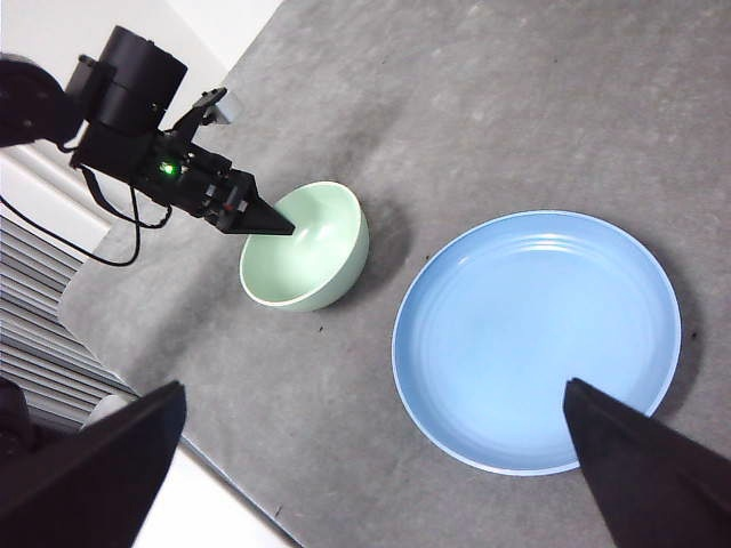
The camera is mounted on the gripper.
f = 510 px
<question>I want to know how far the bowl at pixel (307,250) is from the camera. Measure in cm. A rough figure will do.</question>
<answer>53 centimetres, roughly.</answer>
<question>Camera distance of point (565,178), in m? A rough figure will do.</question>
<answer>About 0.44 metres.</answer>
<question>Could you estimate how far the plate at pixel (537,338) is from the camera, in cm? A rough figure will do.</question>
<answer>Approximately 37 centimetres.</answer>
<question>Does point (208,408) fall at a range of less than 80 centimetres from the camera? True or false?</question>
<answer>True</answer>
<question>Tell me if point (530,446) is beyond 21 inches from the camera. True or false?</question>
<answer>False</answer>
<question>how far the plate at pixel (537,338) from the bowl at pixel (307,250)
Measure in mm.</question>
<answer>The distance is about 256 millimetres.</answer>
